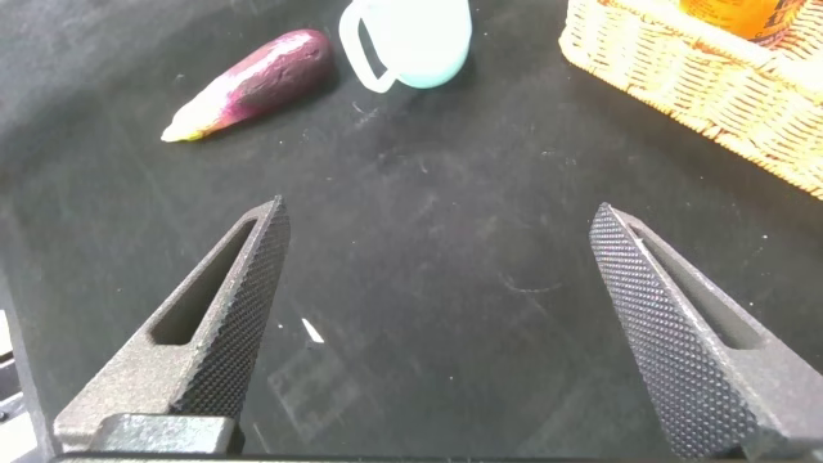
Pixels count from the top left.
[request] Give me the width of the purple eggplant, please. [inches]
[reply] 1.7 inches
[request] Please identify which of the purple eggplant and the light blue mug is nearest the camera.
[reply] the light blue mug
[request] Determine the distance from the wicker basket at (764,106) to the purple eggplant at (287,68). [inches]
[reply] 12.3 inches
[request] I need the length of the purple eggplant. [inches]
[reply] 6.3 inches
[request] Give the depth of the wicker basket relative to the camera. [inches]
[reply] 8.5 inches
